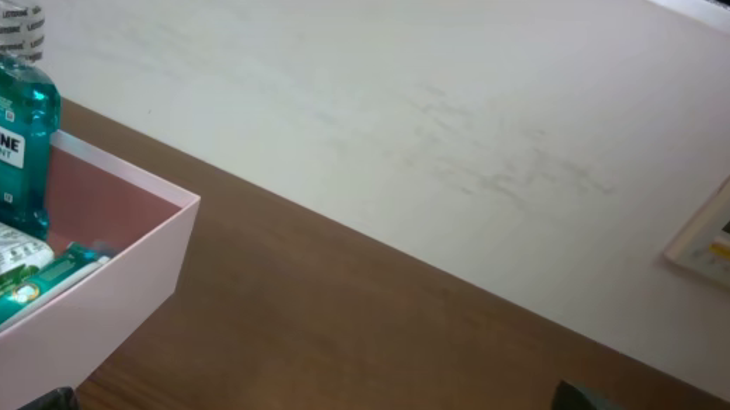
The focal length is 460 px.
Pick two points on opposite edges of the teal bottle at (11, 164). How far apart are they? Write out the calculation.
True size ≈ 12.2 cm
Opposite edges: (11, 224), (13, 55)
Size in pixels = √((13 - 11)² + (224 - 55)²) = 169 px
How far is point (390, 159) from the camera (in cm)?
58.6
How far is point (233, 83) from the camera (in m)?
0.596
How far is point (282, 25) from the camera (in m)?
0.553
